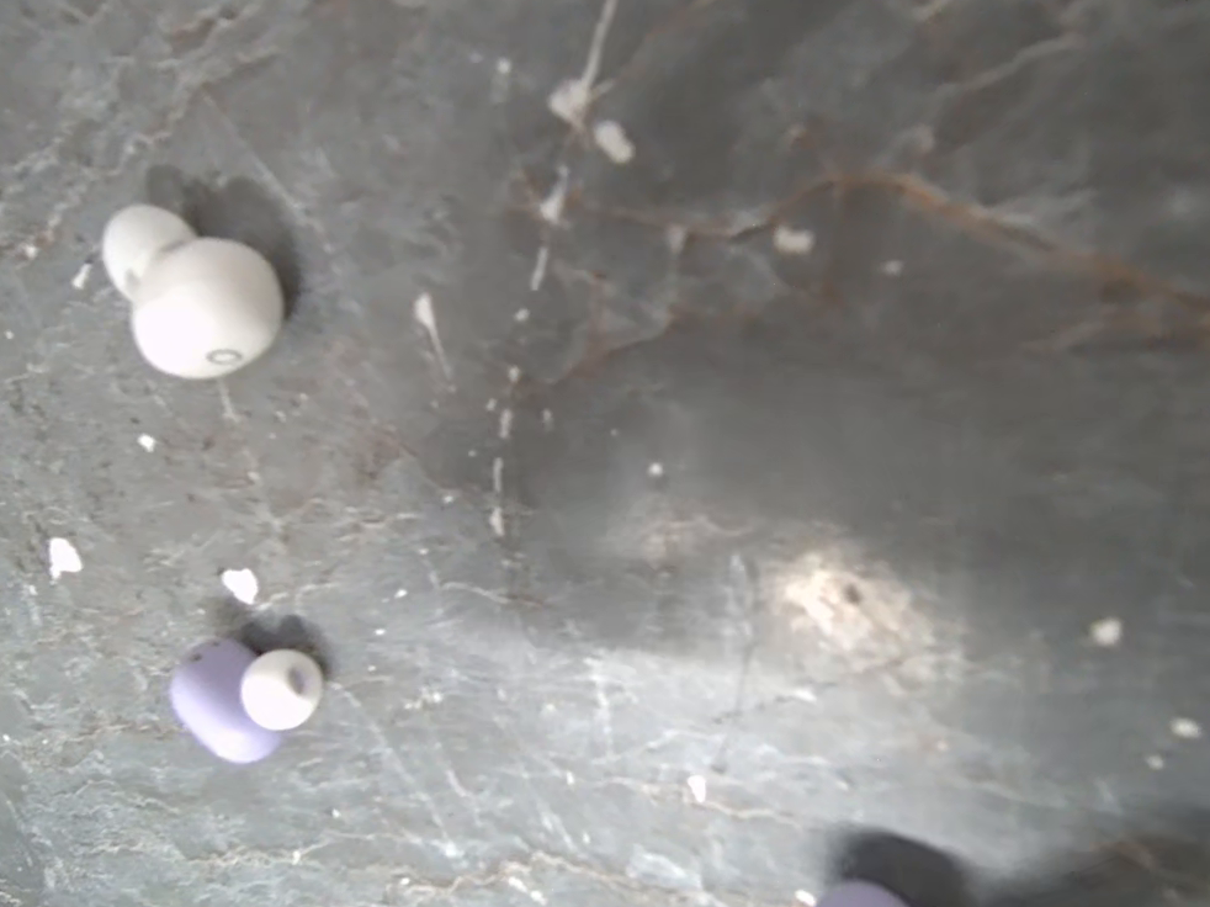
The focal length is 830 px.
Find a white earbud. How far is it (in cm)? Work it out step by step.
Pixel: (206, 292)
Endpoints: (105, 264), (274, 340)
Size in pixels = sqrt((274 - 105)**2 + (340 - 264)**2) = 185 px
Physical size ~ 2.5 cm
Depth = focal length * physical size / size in pixels = 830 * 2.5 / 185 = 11.2 cm
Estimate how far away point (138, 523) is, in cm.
15.1
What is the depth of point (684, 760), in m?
0.114
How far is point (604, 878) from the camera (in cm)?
13.0
